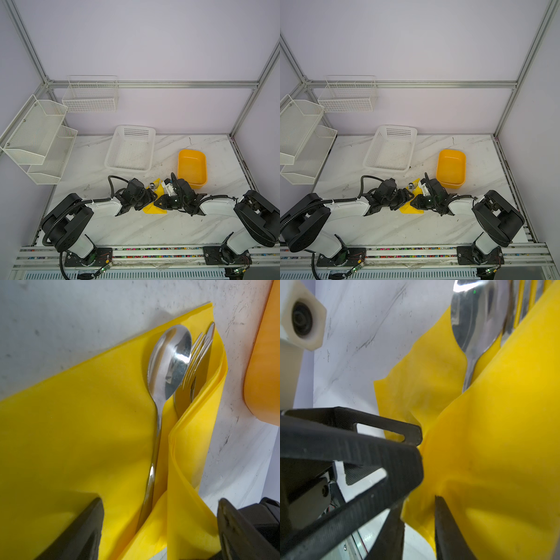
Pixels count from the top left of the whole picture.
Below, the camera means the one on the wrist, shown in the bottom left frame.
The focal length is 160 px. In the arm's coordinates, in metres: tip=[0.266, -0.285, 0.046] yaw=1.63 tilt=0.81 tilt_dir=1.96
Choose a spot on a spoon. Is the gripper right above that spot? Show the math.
Spoon: pixel (170, 360)
Where the gripper would land: (134, 488)
Error right in the image ≈ 0.018 m
Error up in the image ≈ 0.081 m
Image right, in the arm's axes = (cos(yaw), sin(yaw)) = (cos(1.63), sin(1.63)) = (-0.059, 0.998)
Image up, in the arm's axes = (-sin(yaw), cos(yaw)) = (-0.998, -0.059)
Move = error right × image right + error up × image up = 0.018 × (-0.059, 0.998) + 0.081 × (-0.998, -0.059) = (-0.082, 0.013) m
Target = tip + move = (0.266, -0.285) + (-0.082, 0.013) = (0.184, -0.272) m
Distance to move = √((-0.082)² + 0.013²) = 0.083 m
Lined up (within 0.02 m)? 0.083 ≥ 0.02, so no
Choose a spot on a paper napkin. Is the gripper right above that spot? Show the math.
Paper napkin: pixel (39, 437)
Where the gripper would land: (134, 488)
Error right in the image ≈ -0.047 m
Error up in the image ≈ 0.048 m
Image right, in the arm's axes = (cos(yaw), sin(yaw)) = (cos(1.63), sin(1.63)) = (-0.059, 0.998)
Image up, in the arm's axes = (-sin(yaw), cos(yaw)) = (-0.998, -0.059)
Move = error right × image right + error up × image up = -0.047 × (-0.059, 0.998) + 0.048 × (-0.998, -0.059) = (-0.045, -0.050) m
Target = tip + move = (0.266, -0.285) + (-0.045, -0.050) = (0.221, -0.335) m
Distance to move = √((-0.045)² + (-0.050)²) = 0.067 m
Lined up (within 0.02 m)? 0.067 ≥ 0.02, so no
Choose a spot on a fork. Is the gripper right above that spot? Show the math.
Fork: pixel (198, 352)
Where the gripper would land: (134, 488)
Error right in the image ≈ 0.064 m
Error up in the image ≈ 0.091 m
Image right, in the arm's axes = (cos(yaw), sin(yaw)) = (cos(1.63), sin(1.63)) = (-0.059, 0.998)
Image up, in the arm's axes = (-sin(yaw), cos(yaw)) = (-0.998, -0.059)
Move = error right × image right + error up × image up = 0.064 × (-0.059, 0.998) + 0.091 × (-0.998, -0.059) = (-0.095, 0.059) m
Target = tip + move = (0.266, -0.285) + (-0.095, 0.059) = (0.171, -0.226) m
Distance to move = √((-0.095)² + 0.059²) = 0.112 m
Lined up (within 0.02 m)? 0.112 ≥ 0.02, so no
